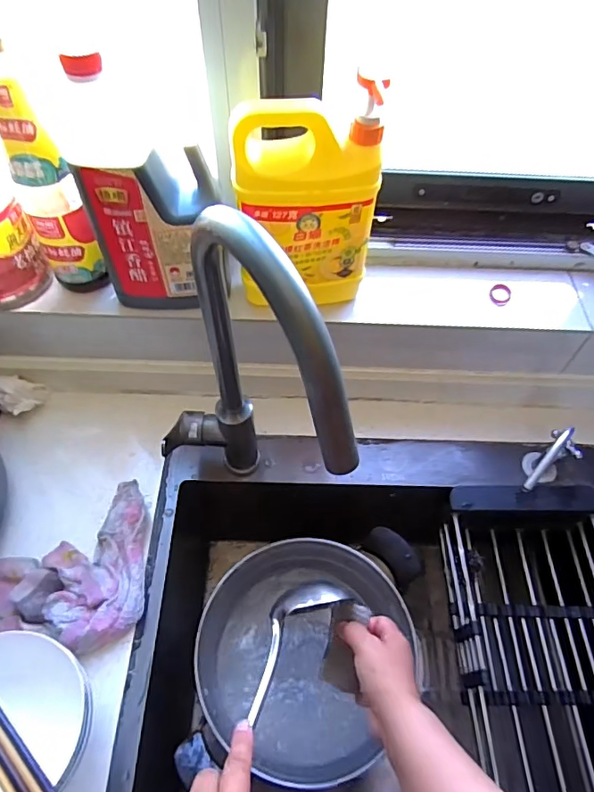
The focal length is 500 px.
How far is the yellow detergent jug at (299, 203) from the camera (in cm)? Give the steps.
Edge pixels: (358, 71), (337, 305)
Actual size ≈ 24.1 cm
Size in the image = sqrt((358 - 337)^2 + (305 - 71)^2) = 235 px
Depth = focal length * actual size / size in the image = 500 * 24.1 / 235 = 51.3 cm
